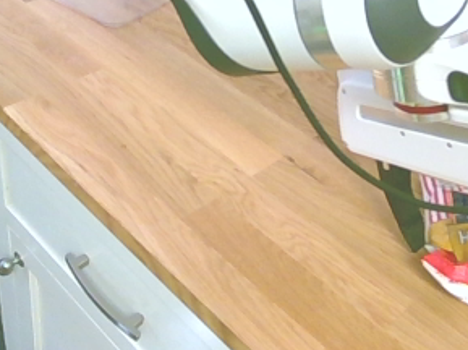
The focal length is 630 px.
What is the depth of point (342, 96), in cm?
55.8
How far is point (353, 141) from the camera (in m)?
0.571
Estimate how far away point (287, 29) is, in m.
0.387
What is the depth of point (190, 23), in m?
0.434
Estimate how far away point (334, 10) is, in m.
0.359
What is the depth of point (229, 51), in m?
0.430
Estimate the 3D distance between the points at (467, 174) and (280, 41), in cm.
19.3
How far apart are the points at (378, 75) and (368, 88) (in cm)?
5.3
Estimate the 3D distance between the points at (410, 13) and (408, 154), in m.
0.200
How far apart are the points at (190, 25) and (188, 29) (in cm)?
0.5
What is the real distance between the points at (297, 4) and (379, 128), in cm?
20.4
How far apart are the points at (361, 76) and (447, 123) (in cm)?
8.9
